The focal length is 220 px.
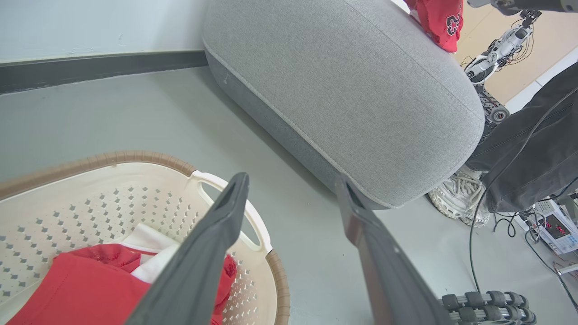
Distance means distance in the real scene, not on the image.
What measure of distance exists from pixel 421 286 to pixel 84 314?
259 millimetres

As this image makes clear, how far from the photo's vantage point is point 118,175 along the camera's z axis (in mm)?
200

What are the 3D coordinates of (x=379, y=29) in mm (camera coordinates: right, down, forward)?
(135, -218, 324)

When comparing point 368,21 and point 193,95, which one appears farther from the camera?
point 193,95

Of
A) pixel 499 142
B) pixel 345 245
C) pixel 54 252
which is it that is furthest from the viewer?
pixel 499 142

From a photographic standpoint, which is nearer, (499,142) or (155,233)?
(155,233)

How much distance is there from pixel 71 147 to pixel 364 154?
46.0 cm

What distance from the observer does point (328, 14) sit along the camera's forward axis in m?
0.33

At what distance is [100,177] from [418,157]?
41.1 centimetres

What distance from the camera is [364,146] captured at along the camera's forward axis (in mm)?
378

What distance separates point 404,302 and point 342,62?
35.2 centimetres

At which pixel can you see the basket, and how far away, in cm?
(135, 158), 20.1 cm

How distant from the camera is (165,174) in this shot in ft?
0.73

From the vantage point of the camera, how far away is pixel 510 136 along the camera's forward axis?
817 mm

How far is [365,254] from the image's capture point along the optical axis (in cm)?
8.3

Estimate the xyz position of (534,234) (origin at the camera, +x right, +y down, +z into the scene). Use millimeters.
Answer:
(1340, 340, 1126)

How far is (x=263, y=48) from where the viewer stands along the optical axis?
1.257 feet

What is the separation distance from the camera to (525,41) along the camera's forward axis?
1.41 m

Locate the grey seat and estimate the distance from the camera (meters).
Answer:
(352, 90), 0.350 meters
